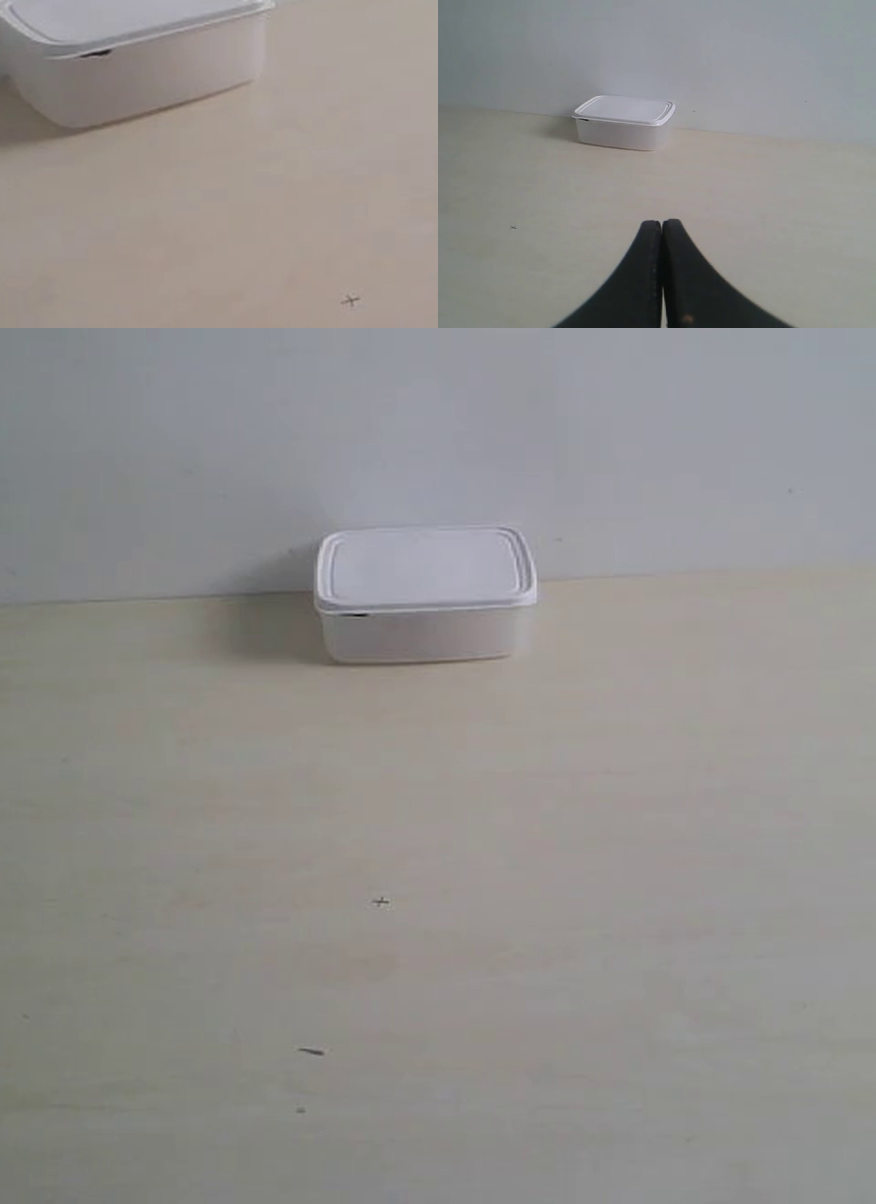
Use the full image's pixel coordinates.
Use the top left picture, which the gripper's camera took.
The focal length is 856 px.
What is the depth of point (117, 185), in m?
0.537
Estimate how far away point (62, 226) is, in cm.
50.0
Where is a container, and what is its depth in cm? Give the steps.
Pixel: (136, 42)
Endpoints: (8, 67), (266, 21)
Size in pixels = sqrt((266 - 8)^2 + (67 - 21)^2) = 262 px
Real size ≈ 19.0 cm
Depth = focal length * real size / size in pixels = 856 * 19.0 / 262 = 62.1 cm
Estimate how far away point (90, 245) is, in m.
0.484
